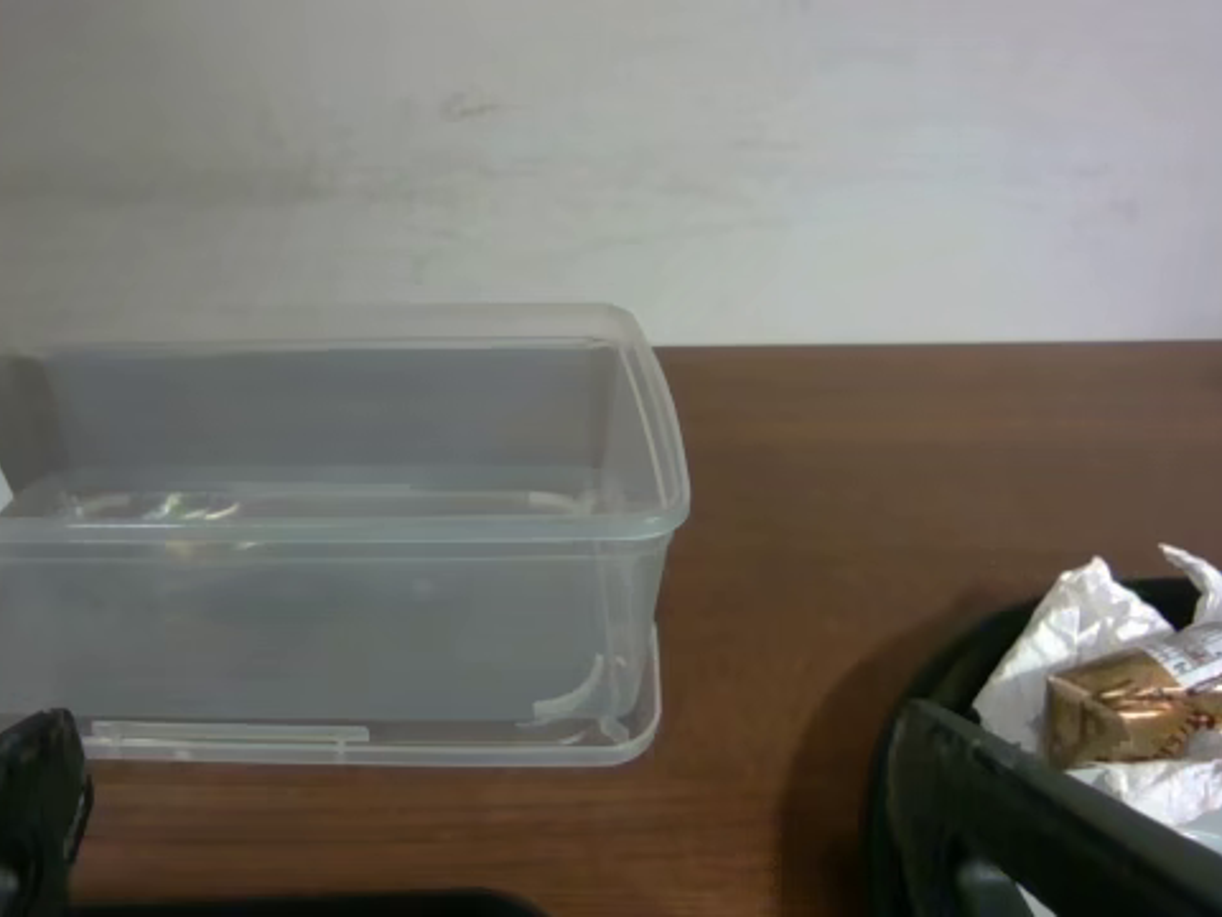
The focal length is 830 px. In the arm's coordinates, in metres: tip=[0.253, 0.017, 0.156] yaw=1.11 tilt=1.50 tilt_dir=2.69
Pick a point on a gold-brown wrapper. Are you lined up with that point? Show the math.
Gold-brown wrapper: pixel (1179, 686)
Spot straight below the gripper: below the picture
Offset right in the picture ≈ 0.224 m
Offset up in the picture ≈ 0.134 m
Picture right, in the arm's axes = (cos(yaw), sin(yaw)) = (cos(1.11), sin(1.11)) = (0.445, 0.896)
Picture up, in the arm's axes = (-sin(yaw), cos(yaw)) = (-0.896, 0.445)
Move = offset right * picture right + offset up * picture up = 0.224 * (0.445, 0.896) + 0.134 * (-0.896, 0.445) = (-0.020, 0.260) m
Goal = tip + move = (0.253, 0.017) + (-0.020, 0.260) = (0.233, 0.277) m
Distance to move = sqrt((-0.020)^2 + 0.260^2) = 0.261 m
Lined up (within 0.02 m)? 0.261 >= 0.02, so no
